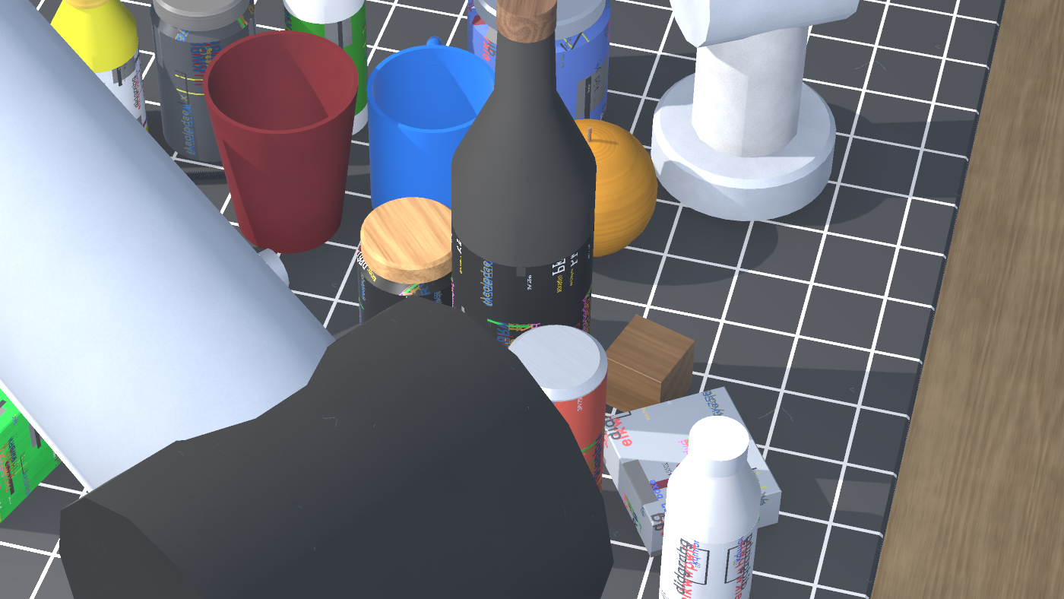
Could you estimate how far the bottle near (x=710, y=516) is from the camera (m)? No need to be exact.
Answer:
Looking through the camera, the bottle near (x=710, y=516) is about 1.4 m away.
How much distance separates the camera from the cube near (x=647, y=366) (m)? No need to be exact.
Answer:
The distance between the camera and the cube near (x=647, y=366) comes out to 1.6 m.
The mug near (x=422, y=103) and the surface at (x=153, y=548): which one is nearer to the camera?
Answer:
Of the mug near (x=422, y=103) and the surface at (x=153, y=548), nearest the camera position is the surface at (x=153, y=548).
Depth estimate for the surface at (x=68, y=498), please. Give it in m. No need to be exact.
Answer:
The range from the camera to the surface at (x=68, y=498) is 1.5 m.
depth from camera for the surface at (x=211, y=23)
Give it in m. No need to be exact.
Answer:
From the viewpoint of this photo, the surface at (x=211, y=23) is 1.6 m away.
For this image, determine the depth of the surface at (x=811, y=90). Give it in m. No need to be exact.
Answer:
As far as I can tell, the surface at (x=811, y=90) is 1.7 m from the camera.
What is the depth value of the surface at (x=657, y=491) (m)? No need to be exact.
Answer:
The z-distance from the camera to the surface at (x=657, y=491) is 1.5 m.
